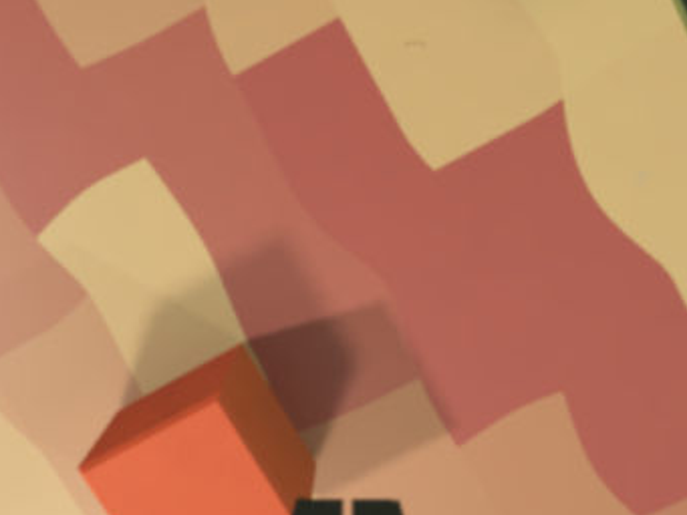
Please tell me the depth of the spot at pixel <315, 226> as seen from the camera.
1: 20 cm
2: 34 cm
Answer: 1
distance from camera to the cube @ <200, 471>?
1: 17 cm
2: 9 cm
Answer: 1
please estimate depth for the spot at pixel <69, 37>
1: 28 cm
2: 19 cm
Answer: 2
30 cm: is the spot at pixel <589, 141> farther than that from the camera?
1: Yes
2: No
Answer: 2
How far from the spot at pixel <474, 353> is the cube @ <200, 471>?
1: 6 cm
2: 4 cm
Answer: 1
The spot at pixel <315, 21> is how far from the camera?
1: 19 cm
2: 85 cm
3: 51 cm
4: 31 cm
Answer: 1
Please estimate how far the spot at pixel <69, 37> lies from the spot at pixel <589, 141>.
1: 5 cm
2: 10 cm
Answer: 2
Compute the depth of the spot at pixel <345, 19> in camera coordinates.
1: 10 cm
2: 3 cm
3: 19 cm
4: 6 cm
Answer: 3
